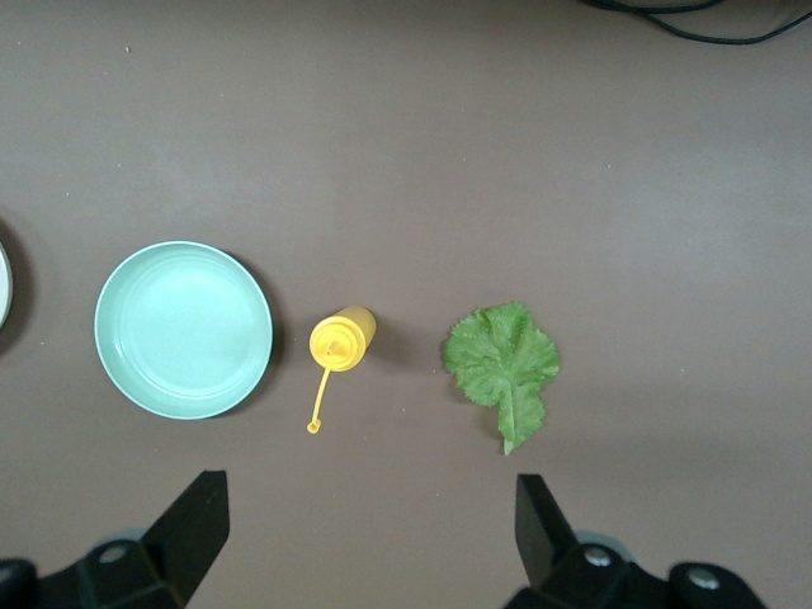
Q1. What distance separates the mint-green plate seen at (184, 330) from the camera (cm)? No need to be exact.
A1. I'd estimate 56 cm.

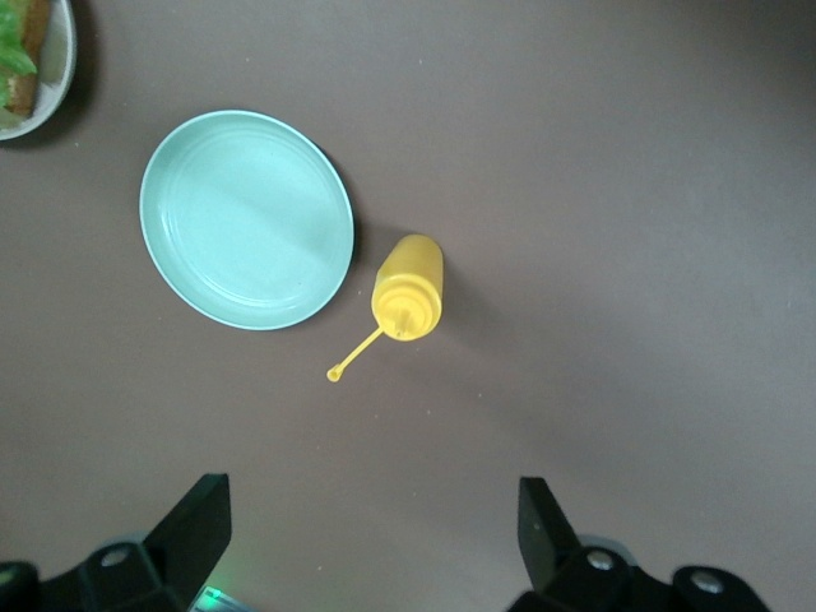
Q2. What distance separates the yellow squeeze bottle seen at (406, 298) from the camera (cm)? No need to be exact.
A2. I'd estimate 32 cm.

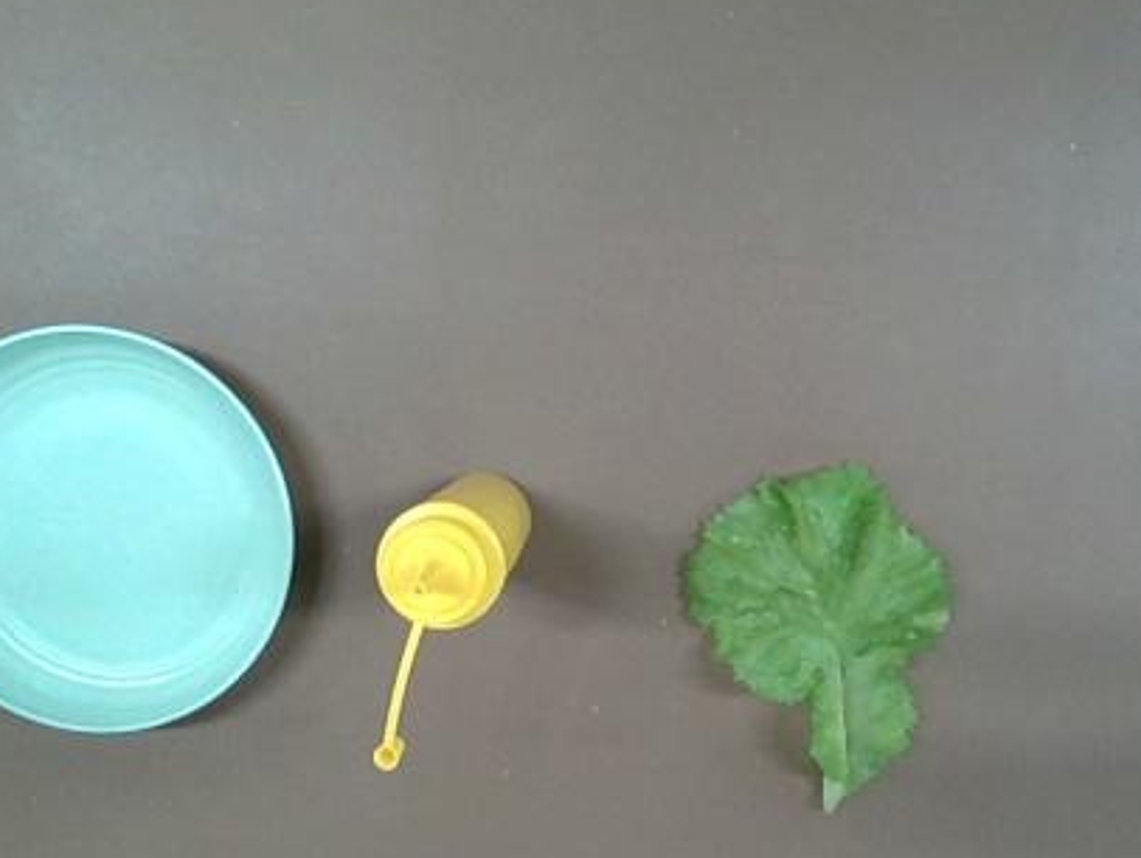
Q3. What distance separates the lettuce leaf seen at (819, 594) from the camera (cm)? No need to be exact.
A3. I'd estimate 53 cm.

